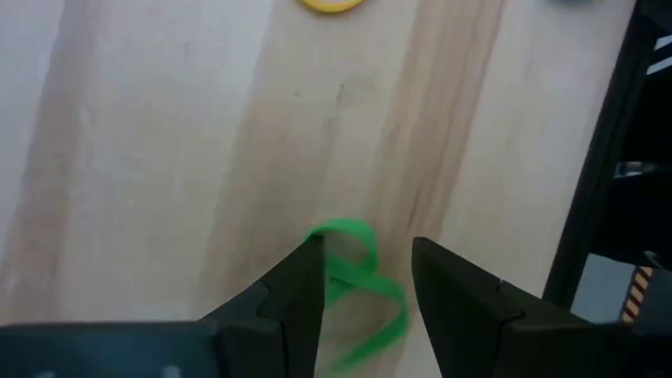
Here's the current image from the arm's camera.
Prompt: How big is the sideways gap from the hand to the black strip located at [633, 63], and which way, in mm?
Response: 116 millimetres to the right.

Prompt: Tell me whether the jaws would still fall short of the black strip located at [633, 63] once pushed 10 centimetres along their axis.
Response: No.

